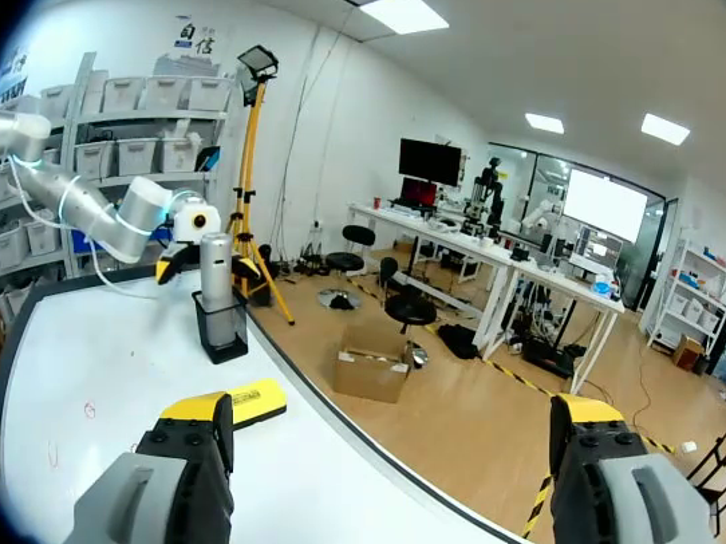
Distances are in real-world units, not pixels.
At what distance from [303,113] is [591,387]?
358.8 cm

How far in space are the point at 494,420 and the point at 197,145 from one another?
7.969 ft

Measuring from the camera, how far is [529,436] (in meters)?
1.15

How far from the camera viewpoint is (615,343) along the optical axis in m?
2.26

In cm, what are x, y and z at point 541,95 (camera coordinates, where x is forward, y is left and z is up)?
(258.7, -224.2, 233.0)

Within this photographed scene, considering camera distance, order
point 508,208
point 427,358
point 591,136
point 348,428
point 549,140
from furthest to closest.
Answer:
1. point 508,208
2. point 549,140
3. point 591,136
4. point 427,358
5. point 348,428

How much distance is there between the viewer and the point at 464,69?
268.5 centimetres

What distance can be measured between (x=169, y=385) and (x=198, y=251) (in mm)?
231

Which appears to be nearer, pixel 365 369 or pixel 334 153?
pixel 365 369

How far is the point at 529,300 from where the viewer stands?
249.6 centimetres

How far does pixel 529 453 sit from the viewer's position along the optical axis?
40.55 inches

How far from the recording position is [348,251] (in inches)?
132.46

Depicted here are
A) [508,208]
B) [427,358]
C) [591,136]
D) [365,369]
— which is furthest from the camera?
[508,208]

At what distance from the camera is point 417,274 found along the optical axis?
11.089ft

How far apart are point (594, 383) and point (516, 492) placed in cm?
142.5

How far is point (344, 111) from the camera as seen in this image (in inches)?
109.56

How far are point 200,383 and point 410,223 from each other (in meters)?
2.04

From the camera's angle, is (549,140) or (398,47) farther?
(549,140)

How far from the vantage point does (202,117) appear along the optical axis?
142.7 centimetres

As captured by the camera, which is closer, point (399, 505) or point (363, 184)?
point (399, 505)

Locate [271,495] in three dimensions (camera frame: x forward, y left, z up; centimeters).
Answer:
(22.1, 10.6, -23.5)

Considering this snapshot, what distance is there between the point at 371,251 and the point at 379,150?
4.459 ft

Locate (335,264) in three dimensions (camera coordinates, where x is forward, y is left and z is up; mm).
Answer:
(2127, 208, 56)
